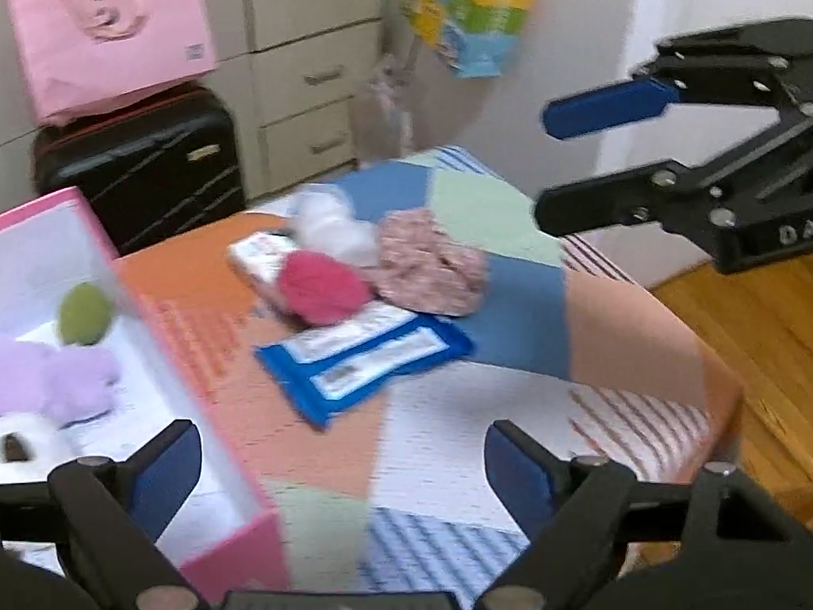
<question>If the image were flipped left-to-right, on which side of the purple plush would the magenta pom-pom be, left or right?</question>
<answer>Left</answer>
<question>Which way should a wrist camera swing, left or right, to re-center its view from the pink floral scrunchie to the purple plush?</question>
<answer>Left</answer>
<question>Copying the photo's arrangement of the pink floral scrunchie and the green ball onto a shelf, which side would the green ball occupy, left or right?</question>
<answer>Left</answer>
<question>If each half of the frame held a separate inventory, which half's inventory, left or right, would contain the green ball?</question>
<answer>Left</answer>
